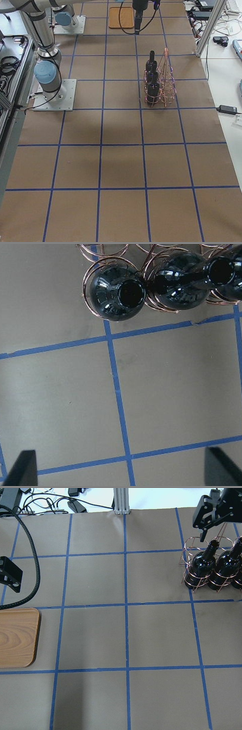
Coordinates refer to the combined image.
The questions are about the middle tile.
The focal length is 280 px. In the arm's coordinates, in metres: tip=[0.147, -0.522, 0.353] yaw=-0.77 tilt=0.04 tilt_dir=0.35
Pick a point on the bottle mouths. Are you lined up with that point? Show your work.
Bottle mouths: pixel (123, 293)
Where the gripper would land: (102, 368)
Offset right in the image: about 0.014 m
Offset up in the image: about 0.104 m
Image right, in the arm's axes = (cos(yaw), sin(yaw)) = (cos(-0.77), sin(-0.77)) = (0.718, -0.696)
Image up, in the arm's axes = (-sin(yaw), cos(yaw)) = (0.696, 0.718)
Move = offset right * image right + offset up * image up = 0.014 * (0.718, -0.696) + 0.104 * (0.696, 0.718) = (0.082, 0.065) m
New position = tip + move = (0.147, -0.522) + (0.082, 0.065) = (0.229, -0.457) m
Distance to move = sqrt(0.082^2 + 0.065^2) = 0.105 m
Lined up (within 0.02 m)? 0.105 >= 0.02, so no
